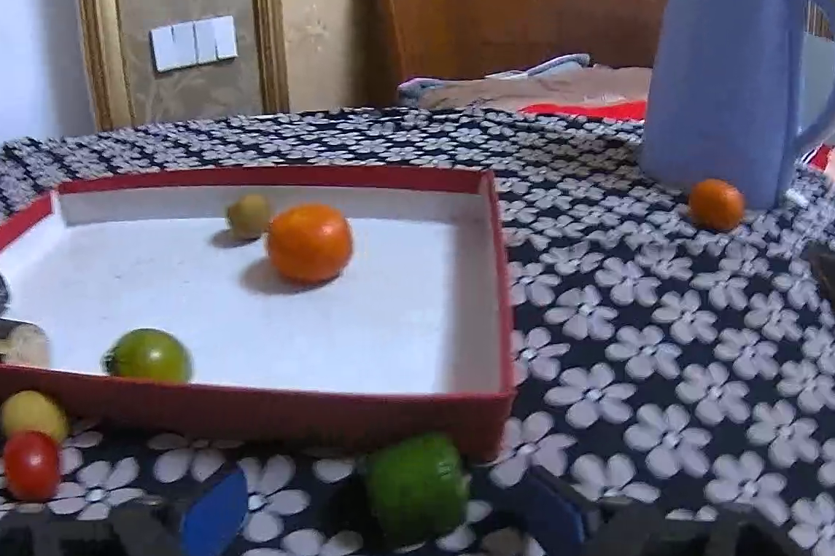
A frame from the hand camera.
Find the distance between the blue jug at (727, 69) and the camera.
approx. 34.2 centimeters

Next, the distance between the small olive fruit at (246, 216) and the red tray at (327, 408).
approx. 17.5 centimeters

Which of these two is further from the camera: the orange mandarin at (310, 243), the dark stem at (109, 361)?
the orange mandarin

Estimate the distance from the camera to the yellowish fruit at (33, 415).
approx. 18.0 centimeters

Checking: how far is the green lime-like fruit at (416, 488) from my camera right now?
approx. 13.7 centimeters

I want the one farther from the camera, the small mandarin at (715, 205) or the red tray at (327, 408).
the small mandarin

